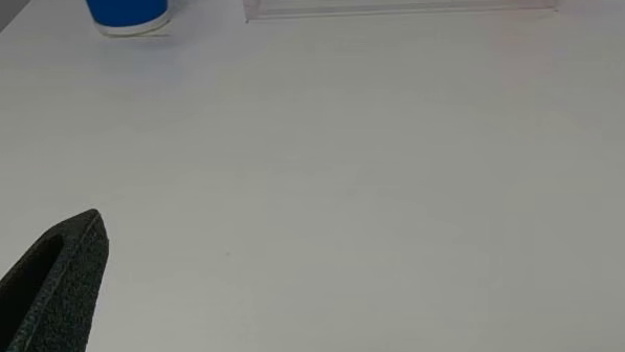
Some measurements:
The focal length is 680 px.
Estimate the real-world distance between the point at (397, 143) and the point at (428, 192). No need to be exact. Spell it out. Forty-eight millimetres
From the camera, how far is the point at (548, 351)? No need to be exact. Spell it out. Two hundred fifty-six millimetres
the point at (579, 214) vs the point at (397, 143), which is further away The point at (397, 143)
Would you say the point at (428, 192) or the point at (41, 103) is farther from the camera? The point at (41, 103)
